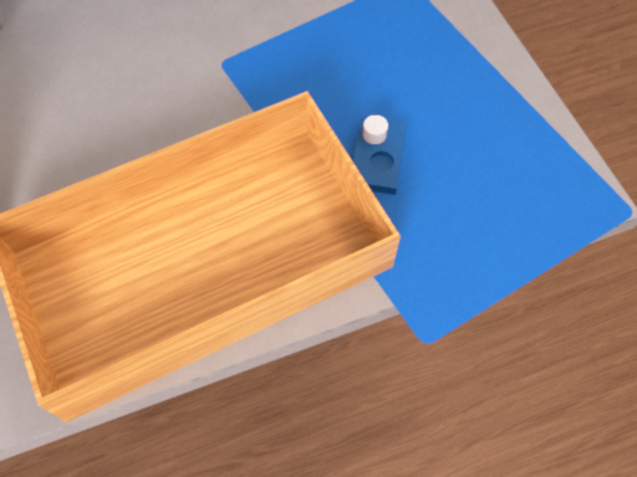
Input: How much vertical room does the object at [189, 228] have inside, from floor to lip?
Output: 67 millimetres
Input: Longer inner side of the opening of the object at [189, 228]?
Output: 352 millimetres
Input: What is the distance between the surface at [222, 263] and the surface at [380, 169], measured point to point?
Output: 212 millimetres
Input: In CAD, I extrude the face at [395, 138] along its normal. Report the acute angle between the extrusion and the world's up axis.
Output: 0 degrees
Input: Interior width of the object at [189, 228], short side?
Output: 194 millimetres
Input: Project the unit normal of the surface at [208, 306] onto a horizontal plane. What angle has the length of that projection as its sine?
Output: 0 degrees
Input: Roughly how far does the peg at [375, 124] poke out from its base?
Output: 19 millimetres
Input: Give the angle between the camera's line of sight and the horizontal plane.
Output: 63 degrees
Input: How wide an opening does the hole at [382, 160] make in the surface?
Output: 28 millimetres
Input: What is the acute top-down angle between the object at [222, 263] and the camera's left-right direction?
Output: 27 degrees
